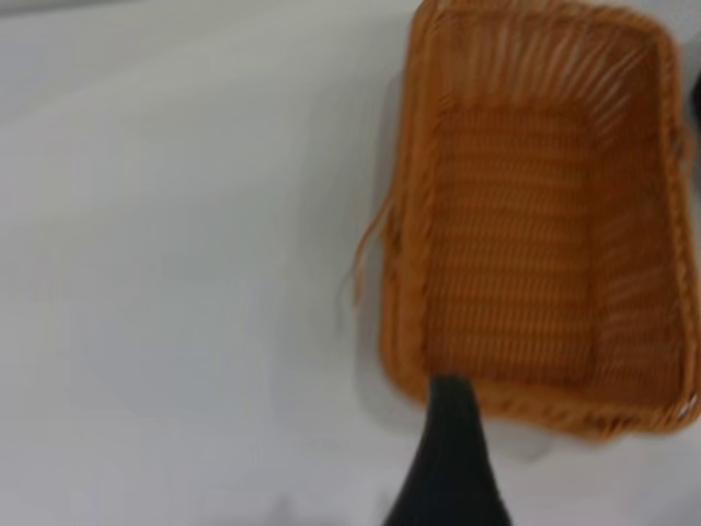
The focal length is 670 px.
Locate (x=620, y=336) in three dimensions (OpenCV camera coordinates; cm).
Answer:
(17.8, 4.5, 45.9)

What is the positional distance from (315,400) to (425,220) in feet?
0.509

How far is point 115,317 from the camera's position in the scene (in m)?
0.472

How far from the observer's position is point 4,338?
462 mm

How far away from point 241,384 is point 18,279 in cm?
17.6

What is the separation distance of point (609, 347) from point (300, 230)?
0.775 feet

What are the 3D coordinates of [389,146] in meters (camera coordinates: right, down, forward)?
(0.025, -0.101, 0.540)

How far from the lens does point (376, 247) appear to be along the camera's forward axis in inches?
19.90

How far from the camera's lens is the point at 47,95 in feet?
1.761

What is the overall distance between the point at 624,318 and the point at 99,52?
45.7cm

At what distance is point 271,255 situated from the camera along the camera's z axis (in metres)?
0.497

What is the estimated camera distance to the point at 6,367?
17.91 inches

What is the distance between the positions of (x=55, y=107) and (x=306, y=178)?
20.5cm

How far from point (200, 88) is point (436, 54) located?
19.3cm

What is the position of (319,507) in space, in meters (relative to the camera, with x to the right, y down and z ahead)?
(-0.025, 0.152, 0.434)

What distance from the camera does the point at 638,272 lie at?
1.490ft

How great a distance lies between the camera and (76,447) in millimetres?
438

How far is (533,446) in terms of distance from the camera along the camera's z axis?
45.6cm
